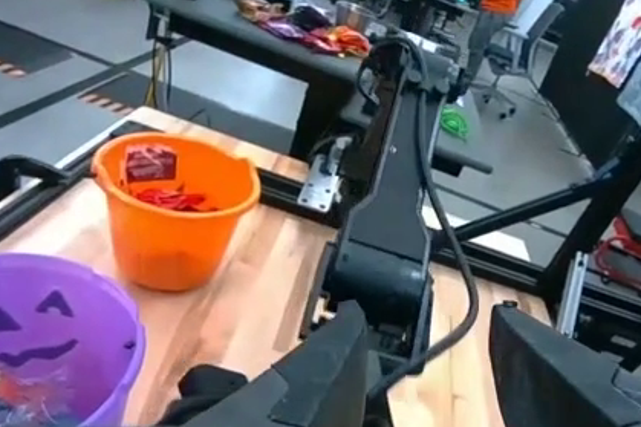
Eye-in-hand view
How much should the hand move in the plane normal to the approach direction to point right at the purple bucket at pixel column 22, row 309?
29.7 centimeters left, 12.9 centimeters down
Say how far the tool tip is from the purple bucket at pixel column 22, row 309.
40.7 centimeters
